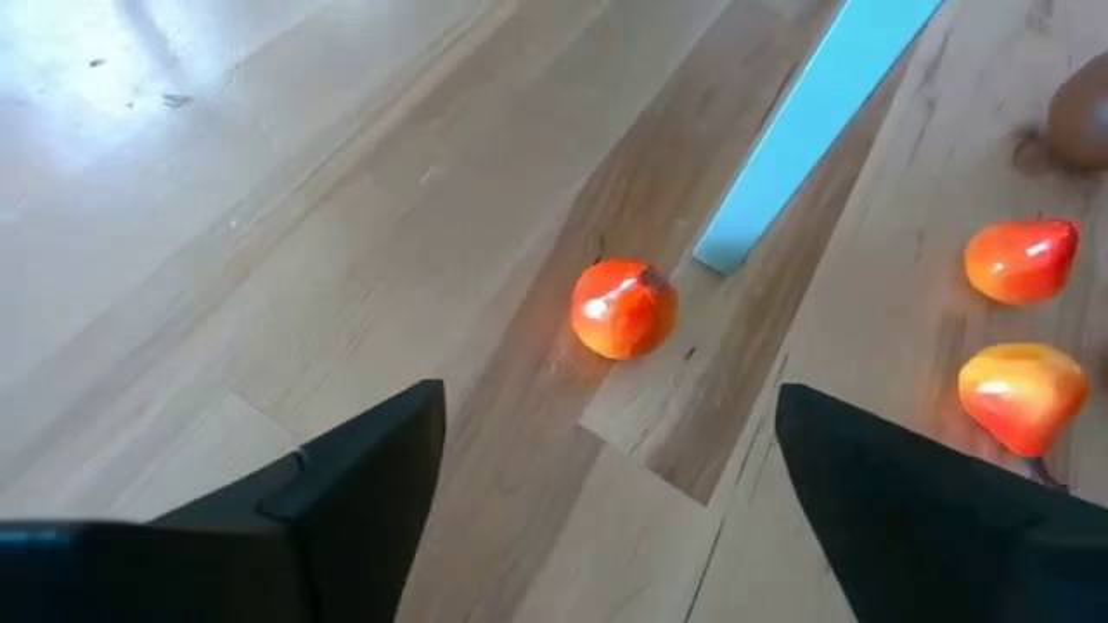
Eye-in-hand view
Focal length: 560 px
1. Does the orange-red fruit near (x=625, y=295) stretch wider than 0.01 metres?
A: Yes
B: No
A
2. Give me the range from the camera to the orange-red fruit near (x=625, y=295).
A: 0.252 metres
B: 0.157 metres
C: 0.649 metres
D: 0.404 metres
B
